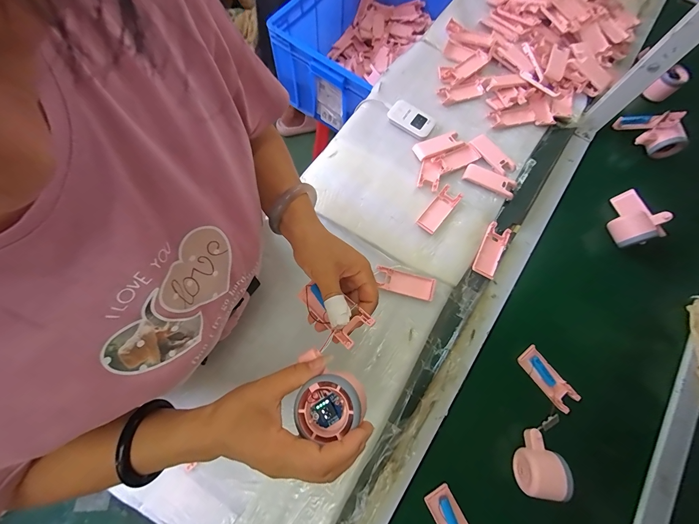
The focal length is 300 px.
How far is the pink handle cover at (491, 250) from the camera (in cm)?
54.2
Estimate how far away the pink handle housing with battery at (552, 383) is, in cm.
49.0
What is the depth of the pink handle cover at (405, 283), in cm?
51.5
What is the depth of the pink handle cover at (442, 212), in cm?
55.7
